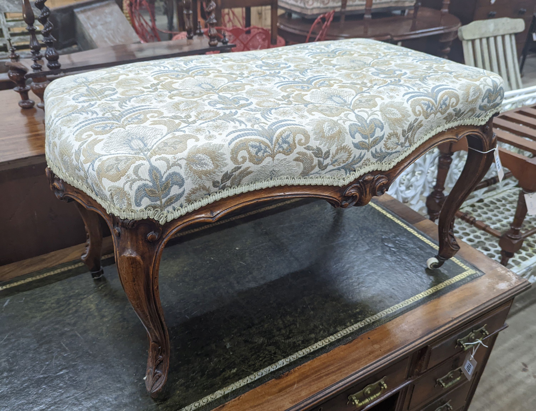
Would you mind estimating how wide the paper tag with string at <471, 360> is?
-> 0.1 ft
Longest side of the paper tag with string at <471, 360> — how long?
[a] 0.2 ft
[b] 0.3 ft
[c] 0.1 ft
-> [b]
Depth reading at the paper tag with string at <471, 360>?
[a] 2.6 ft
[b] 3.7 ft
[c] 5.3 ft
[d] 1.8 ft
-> [c]
